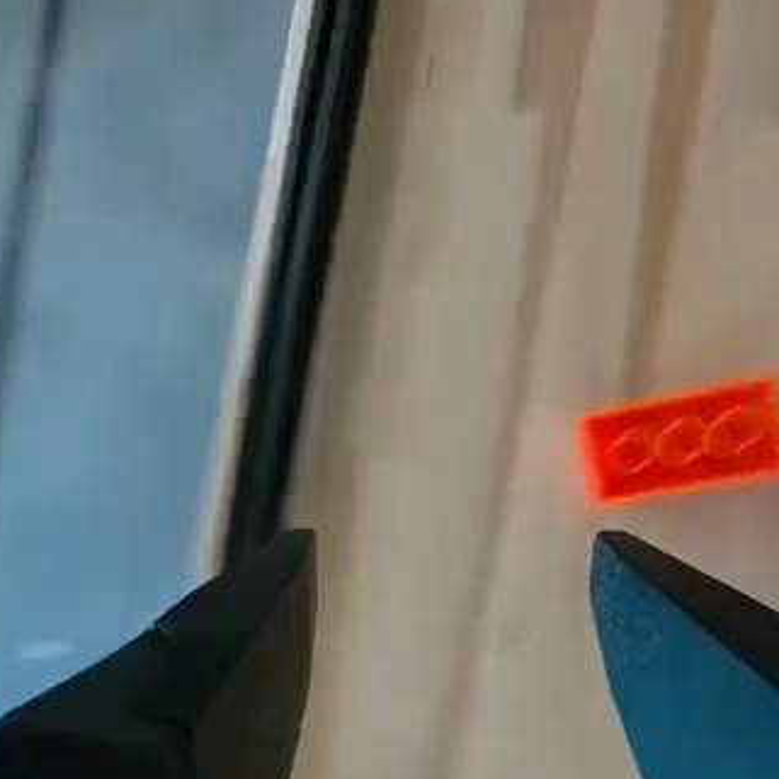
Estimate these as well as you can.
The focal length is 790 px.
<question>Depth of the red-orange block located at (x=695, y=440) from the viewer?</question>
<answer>about 10.1 inches</answer>
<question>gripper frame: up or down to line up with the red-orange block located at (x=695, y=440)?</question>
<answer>down</answer>
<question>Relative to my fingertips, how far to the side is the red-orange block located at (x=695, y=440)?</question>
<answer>right: 3.4 inches</answer>
